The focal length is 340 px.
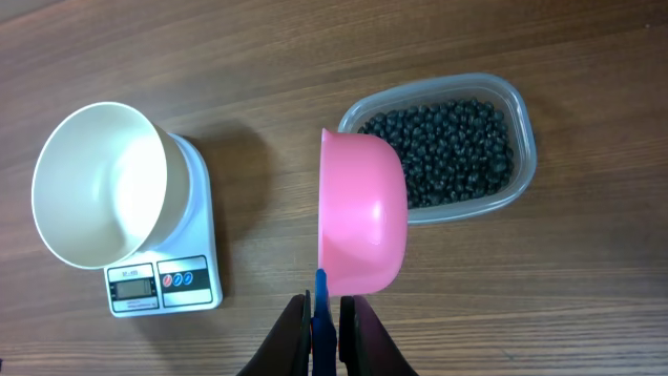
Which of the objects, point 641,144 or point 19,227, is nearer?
point 641,144

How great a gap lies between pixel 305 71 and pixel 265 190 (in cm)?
14.9

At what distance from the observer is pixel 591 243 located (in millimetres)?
318

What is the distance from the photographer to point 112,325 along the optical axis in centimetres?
43.1

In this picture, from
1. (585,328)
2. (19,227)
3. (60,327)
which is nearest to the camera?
(585,328)

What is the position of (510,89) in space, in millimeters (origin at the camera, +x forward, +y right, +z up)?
(278, 145, 80)

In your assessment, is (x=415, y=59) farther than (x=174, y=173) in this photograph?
Yes

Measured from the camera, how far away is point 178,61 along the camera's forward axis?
45.1 cm

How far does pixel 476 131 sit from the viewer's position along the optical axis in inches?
12.02

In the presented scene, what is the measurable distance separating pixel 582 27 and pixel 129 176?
51.6cm

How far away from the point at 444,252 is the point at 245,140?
0.262 m

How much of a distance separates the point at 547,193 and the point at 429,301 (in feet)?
0.517

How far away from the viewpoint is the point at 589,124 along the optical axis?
329mm

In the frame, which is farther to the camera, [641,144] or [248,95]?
[248,95]

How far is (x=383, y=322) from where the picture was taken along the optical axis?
0.354 m

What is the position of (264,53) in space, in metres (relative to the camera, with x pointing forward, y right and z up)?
(0.421, -0.087, 0.168)

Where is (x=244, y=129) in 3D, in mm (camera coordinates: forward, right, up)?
(416, -110, 71)

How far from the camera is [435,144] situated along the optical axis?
316 millimetres

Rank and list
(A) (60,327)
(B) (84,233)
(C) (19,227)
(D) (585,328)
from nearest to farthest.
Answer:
(D) (585,328), (B) (84,233), (A) (60,327), (C) (19,227)

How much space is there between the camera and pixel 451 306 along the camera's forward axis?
341 mm

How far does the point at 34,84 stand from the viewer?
1.670ft

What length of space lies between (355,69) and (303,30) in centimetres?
8.6

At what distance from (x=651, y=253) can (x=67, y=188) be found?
0.593 m
